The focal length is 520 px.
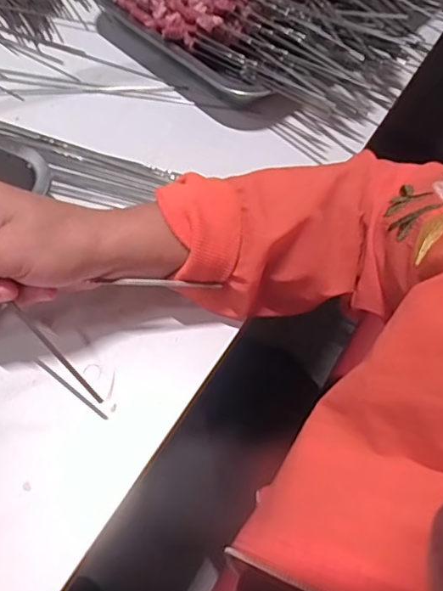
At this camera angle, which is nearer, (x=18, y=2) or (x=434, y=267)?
(x=434, y=267)

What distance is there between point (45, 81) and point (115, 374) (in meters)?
0.32

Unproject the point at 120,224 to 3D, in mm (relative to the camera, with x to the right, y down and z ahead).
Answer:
(-61, -43, 313)

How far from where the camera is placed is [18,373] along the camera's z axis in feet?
1.16

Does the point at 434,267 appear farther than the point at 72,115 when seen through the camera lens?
No

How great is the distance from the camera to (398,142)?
163.9cm

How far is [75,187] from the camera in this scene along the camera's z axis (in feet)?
1.43

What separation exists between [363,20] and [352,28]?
2.0 centimetres

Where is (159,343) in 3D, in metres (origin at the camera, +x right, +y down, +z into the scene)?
(-0.043, 0.032, 0.371)

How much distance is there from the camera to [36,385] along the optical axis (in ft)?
1.14

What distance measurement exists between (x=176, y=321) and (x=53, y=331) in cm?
8.6

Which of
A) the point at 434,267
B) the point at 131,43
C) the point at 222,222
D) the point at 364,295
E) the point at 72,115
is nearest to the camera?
the point at 434,267

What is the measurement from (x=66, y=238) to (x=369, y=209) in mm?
198

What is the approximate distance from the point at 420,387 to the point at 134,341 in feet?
0.64

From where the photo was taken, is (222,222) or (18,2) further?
(18,2)

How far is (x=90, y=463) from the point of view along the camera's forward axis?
33.2 centimetres

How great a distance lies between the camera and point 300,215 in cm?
33.3

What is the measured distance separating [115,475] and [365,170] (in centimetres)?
25.6

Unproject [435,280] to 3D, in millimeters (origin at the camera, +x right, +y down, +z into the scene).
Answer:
(101, -8, 252)

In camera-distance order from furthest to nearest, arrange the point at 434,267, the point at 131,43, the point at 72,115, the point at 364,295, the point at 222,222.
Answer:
the point at 131,43
the point at 72,115
the point at 364,295
the point at 222,222
the point at 434,267

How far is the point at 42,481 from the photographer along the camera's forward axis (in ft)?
1.07

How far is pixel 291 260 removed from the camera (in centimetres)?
35.1

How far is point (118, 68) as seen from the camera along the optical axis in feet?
1.71
